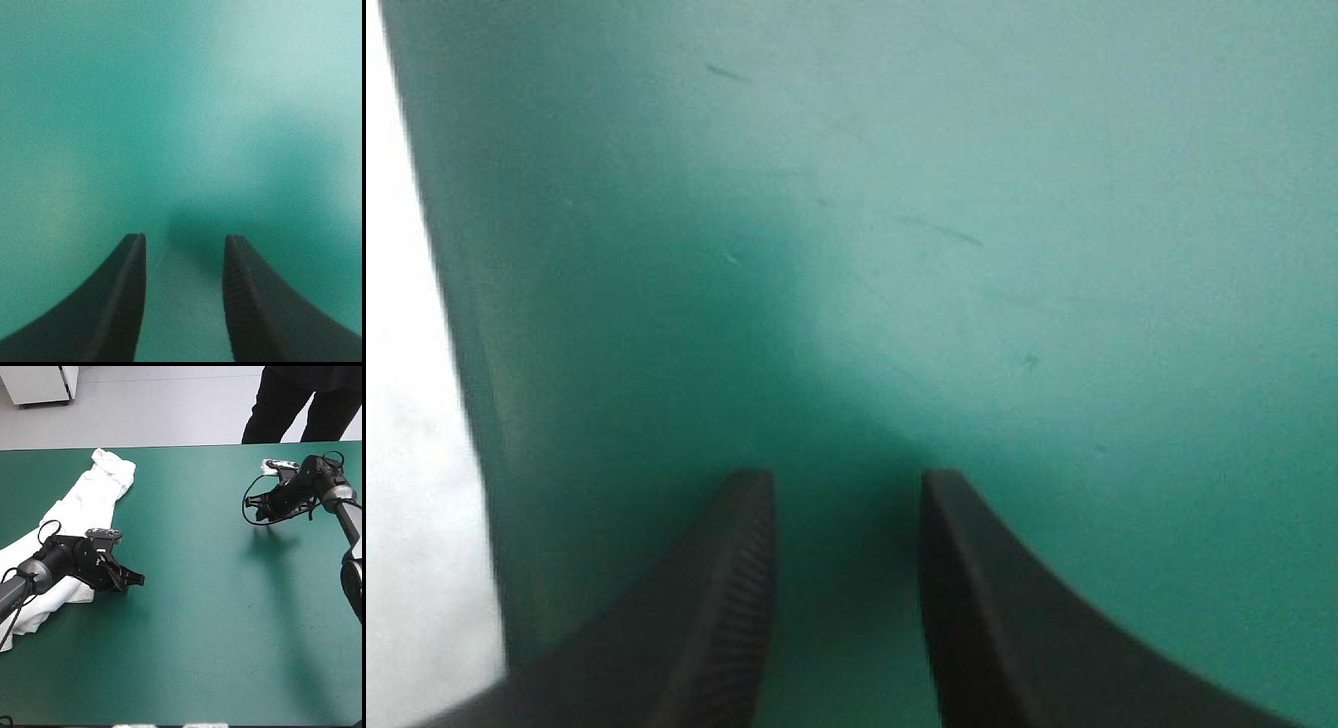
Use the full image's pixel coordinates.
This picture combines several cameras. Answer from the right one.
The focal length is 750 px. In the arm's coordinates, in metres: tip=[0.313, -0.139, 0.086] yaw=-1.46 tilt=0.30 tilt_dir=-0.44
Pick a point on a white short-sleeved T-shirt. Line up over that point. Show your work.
White short-sleeved T-shirt: pixel (411, 457)
Spot straight below the gripper: (849, 511)
Error right in the picture ≈ -0.067 m
Error up in the picture ≈ 0.014 m
Picture right, in the arm's axes = (cos(yaw), sin(yaw)) = (cos(-1.46), sin(-1.46)) = (0.111, -0.994)
Picture up, in the arm's axes = (-sin(yaw), cos(yaw)) = (0.994, 0.111)
Move = error right · picture right + error up · picture up = -0.067 · (0.111, -0.994) + 0.014 · (0.994, 0.111) = (0.006, 0.068) m
New position = tip + move = (0.313, -0.139) + (0.006, 0.068) = (0.319, -0.071) m
Distance to move = √(0.006² + 0.068²) = 0.068 m
Lined up to begin with (within 0.02 m)? 0.068 ≥ 0.02, so no
